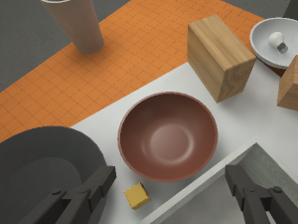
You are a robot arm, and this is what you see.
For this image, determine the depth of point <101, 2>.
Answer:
roughly 215.5 centimeters
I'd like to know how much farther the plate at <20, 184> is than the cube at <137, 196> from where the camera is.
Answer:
roughly 4.9 centimeters
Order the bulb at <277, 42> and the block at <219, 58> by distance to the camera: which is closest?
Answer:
the block
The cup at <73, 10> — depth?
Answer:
roughly 30.2 centimeters
